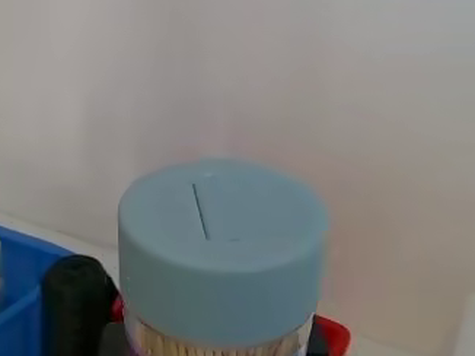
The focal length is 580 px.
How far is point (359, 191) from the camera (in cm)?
49.7
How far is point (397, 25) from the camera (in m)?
0.440
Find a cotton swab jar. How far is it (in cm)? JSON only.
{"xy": [220, 237], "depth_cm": 11.4}
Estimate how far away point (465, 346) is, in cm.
38.7
